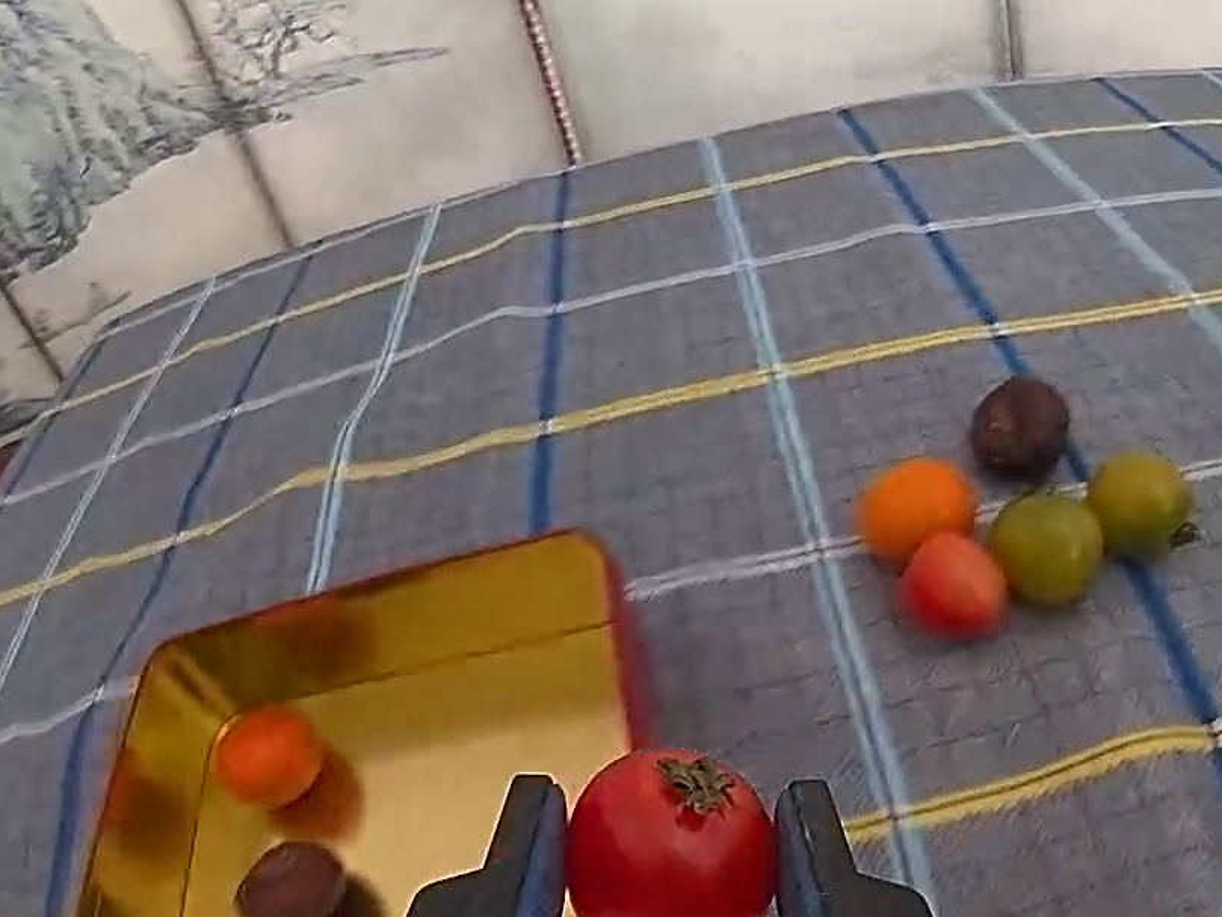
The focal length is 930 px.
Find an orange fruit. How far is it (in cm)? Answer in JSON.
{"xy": [914, 508], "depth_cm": 29.3}
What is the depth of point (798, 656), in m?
0.296
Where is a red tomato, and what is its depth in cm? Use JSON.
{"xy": [669, 863], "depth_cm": 10.4}
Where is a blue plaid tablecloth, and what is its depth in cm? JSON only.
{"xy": [1115, 266], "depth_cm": 41.0}
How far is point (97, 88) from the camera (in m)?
0.968
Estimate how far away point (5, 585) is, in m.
0.452
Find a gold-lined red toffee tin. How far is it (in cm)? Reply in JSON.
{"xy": [511, 629], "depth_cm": 31.7}
